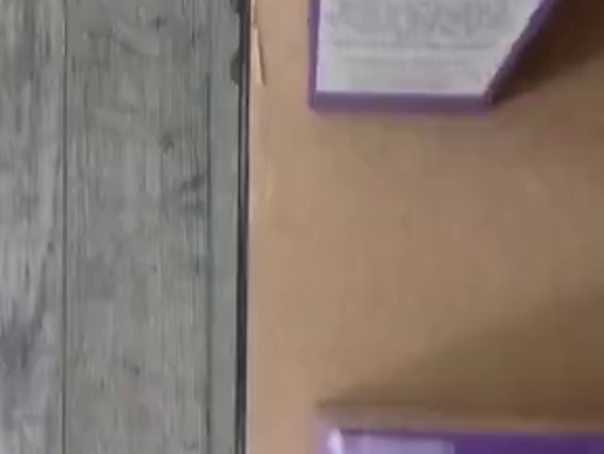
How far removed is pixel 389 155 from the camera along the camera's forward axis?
1.113ft

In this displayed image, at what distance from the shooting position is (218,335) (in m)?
0.403

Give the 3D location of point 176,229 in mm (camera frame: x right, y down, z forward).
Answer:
(-41, 1, 407)

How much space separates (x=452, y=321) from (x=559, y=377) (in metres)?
0.031

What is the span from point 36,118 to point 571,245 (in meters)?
0.179

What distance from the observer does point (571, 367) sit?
13.08 inches

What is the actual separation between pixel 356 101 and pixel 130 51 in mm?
114

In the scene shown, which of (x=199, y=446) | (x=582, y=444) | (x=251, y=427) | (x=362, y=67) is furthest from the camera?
(x=199, y=446)

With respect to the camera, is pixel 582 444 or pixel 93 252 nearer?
pixel 582 444

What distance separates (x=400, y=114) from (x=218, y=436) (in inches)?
4.89

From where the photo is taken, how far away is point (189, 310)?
404mm

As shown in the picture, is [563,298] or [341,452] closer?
[341,452]

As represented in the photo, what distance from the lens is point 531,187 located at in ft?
1.106

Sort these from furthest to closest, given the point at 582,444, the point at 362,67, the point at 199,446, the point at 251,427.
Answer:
the point at 199,446 > the point at 251,427 > the point at 362,67 > the point at 582,444

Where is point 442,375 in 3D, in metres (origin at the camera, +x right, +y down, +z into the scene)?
(0.037, 0.039, 0.333)

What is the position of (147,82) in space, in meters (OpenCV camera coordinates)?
(-0.050, -0.047, 0.413)

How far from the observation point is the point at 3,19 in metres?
0.416

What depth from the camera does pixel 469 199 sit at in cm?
33.7

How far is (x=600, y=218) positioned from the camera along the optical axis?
336 millimetres

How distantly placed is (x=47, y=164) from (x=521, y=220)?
160 millimetres

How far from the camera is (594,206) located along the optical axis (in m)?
0.336

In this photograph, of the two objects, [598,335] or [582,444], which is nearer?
[582,444]

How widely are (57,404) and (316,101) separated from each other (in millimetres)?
140
